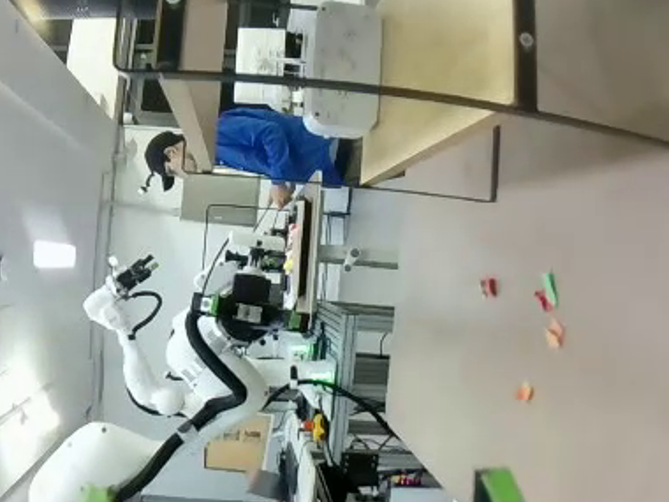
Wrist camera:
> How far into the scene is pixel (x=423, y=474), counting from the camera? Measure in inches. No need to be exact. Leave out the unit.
97
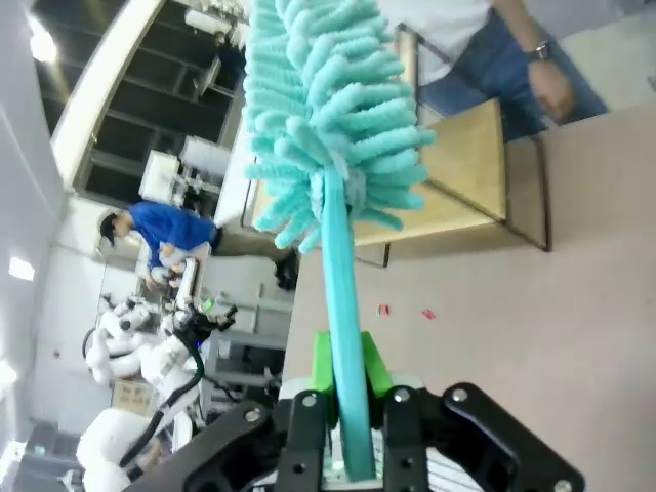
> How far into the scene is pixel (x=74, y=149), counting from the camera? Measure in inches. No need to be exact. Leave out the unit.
175
